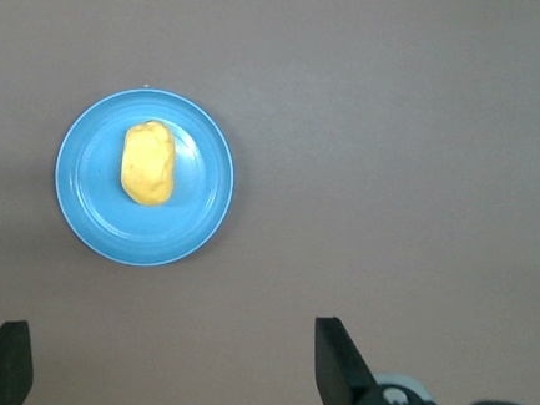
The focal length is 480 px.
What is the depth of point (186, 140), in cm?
55.6
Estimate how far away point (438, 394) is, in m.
0.575
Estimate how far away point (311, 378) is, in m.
0.571
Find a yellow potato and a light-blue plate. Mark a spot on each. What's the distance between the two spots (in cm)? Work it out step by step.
Yellow potato: pixel (147, 156), depth ~ 50.4 cm
Light-blue plate: pixel (131, 233), depth ~ 55.3 cm
Difference across the image ~ 9.2 cm
Depth difference = 55.3 - 50.4 = 4.9 cm
Straight-line distance = sqrt(difference across the image**2 + depth difference**2) = sqrt(9.2**2 + 4.9**2) = 10.4 cm
